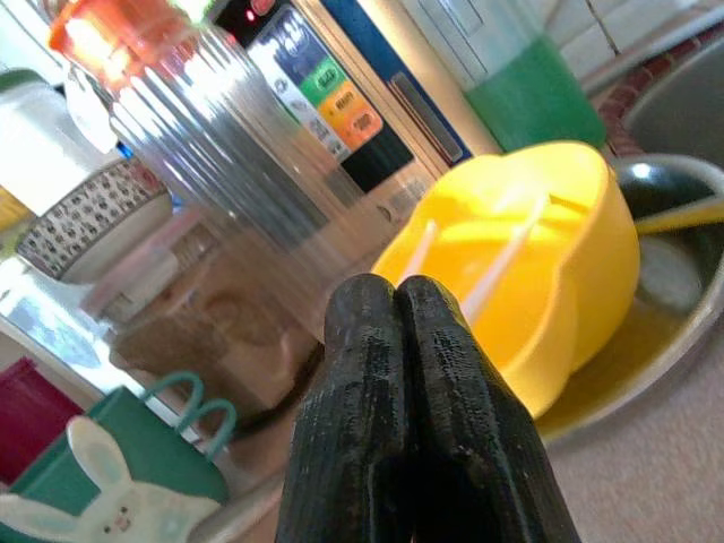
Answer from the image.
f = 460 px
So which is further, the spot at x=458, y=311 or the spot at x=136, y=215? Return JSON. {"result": "spot at x=136, y=215"}
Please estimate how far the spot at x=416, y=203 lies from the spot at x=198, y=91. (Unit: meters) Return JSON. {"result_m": 0.167}
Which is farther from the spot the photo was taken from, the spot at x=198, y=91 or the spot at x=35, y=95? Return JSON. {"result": "spot at x=35, y=95"}
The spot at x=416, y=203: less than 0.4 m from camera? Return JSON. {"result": true}
